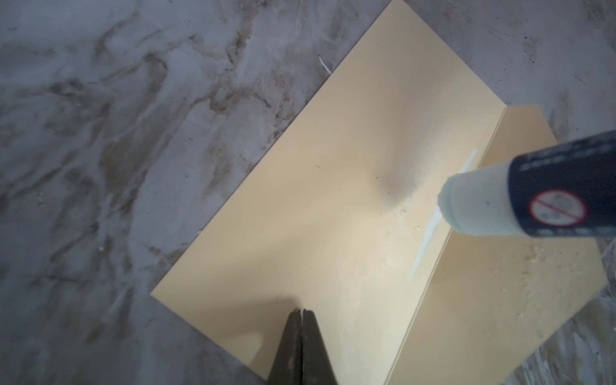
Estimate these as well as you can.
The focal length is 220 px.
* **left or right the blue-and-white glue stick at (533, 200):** Right.
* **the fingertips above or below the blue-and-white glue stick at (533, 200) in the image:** Below.
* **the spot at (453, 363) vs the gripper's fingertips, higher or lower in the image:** Lower.
